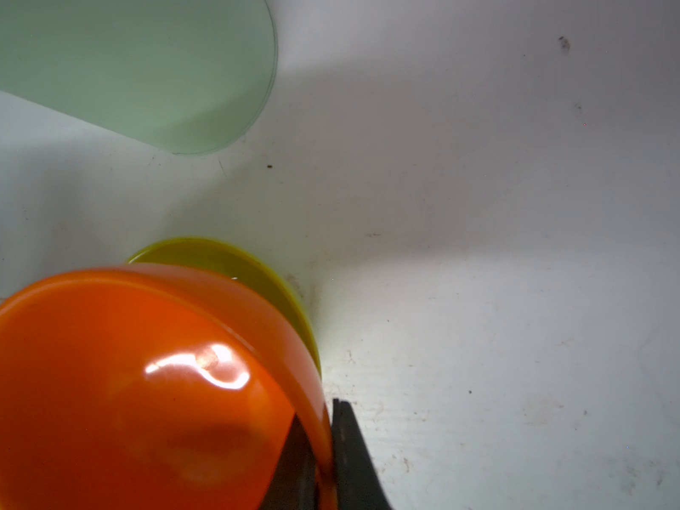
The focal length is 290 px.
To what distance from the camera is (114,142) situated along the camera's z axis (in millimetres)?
170

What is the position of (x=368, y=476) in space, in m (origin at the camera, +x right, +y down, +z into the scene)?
(0.006, 0.047, 0.066)

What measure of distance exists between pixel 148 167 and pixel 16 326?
12.3cm

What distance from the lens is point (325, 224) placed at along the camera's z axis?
6.41 inches

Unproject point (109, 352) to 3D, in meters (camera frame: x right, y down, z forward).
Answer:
(-0.083, 0.033, 0.096)

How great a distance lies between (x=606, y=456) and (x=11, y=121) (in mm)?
404

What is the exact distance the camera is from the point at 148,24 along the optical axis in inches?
3.25

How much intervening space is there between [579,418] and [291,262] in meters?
0.170

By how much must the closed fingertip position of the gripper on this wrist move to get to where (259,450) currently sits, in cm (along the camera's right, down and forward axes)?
(-2.6, 2.3, 1.7)

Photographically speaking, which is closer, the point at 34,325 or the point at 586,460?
the point at 34,325

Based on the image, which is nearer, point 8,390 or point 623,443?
point 8,390

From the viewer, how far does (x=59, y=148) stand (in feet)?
0.572

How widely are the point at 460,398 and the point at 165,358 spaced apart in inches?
5.90

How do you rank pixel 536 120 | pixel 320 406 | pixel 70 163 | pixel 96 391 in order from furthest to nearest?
pixel 70 163 → pixel 536 120 → pixel 96 391 → pixel 320 406

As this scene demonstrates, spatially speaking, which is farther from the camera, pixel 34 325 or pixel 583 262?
pixel 583 262

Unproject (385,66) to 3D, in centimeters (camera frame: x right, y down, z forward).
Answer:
(2.4, -9.4, 15.5)

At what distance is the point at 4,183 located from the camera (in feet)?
0.590

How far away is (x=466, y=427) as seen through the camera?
6.46 inches

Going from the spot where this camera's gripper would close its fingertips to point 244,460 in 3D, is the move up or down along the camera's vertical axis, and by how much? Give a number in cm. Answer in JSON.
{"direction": "down", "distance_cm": 2.6}

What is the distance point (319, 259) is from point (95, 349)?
106 millimetres

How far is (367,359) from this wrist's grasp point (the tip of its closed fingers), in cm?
7.4

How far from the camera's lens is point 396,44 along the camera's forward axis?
15.4 cm

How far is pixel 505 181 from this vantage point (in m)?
0.154

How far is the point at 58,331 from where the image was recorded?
3.23 inches

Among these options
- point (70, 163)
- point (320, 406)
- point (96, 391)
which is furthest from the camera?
point (70, 163)

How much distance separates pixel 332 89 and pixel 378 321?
12.3 centimetres

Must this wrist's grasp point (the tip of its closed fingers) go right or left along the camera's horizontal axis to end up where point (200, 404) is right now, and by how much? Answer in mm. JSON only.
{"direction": "left", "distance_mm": 51}
